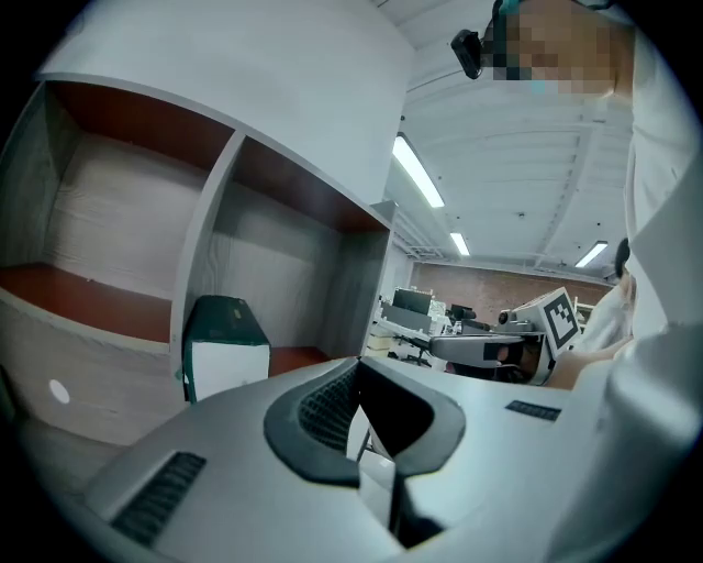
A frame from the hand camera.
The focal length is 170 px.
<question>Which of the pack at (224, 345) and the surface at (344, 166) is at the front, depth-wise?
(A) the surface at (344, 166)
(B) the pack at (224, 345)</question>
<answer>B</answer>
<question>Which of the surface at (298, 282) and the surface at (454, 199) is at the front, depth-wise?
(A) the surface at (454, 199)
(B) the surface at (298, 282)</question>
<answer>B</answer>
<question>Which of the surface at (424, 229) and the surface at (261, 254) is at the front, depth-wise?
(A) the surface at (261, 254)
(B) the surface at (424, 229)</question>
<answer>A</answer>
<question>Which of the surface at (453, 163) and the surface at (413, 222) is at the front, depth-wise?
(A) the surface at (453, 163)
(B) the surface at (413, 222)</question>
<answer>A</answer>
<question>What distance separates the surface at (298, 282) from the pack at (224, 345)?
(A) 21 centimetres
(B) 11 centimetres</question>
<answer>A</answer>
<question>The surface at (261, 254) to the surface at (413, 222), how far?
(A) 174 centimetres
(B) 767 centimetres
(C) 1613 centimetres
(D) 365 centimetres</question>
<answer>D</answer>
